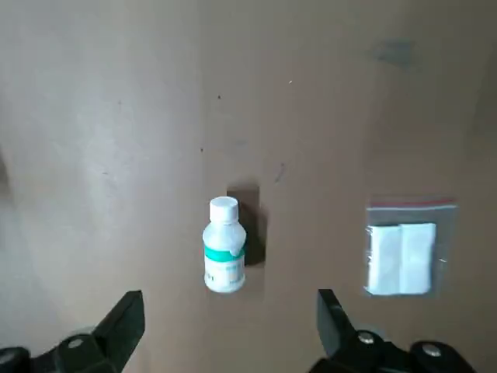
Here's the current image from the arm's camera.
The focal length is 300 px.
1. Grasp planning: width of the small bottle? Answer in cm.
Around 4.0 centimeters.
2. Please, the length of the small bottle? Answer in cm.
Around 10.3 centimeters.
3. Checking: how far is the small bottle from my camera right now? Answer in cm.
Around 30.7 centimeters.
